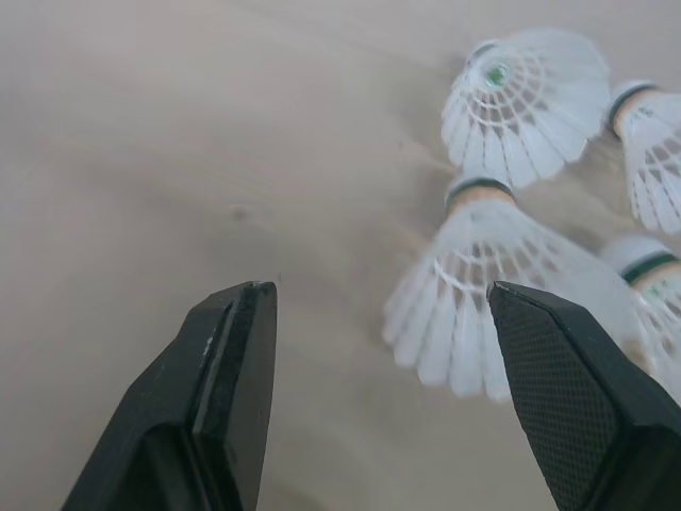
Operator: How far away does the spot at pixel [378, 323] sit from the point where this was shot? (Unit: cm) No need to be exact.
Robot: Estimated at 12 centimetres.
Operator: In this picture, how far from the camera is the spot at pixel [521, 315]? (Unit: cm) No need to be exact.
Robot: Its depth is about 9 centimetres.
Operator: How far does the spot at pixel [450, 153] lie from the point of view of this shot? (Unit: cm) No need to be exact.
Robot: It's roughly 17 centimetres from the lens.
Operator: which one is more distant the spot at pixel [366, 488] or the spot at pixel [500, 126]
Robot: Probably the spot at pixel [500, 126].
Operator: The spot at pixel [644, 93] closer than the spot at pixel [417, 355]?
Robot: No
Operator: How distant is the spot at pixel [378, 323] from the spot at pixel [521, 315]? (Unit: cm) No need to be exact.
Robot: Somewhere around 5 centimetres.
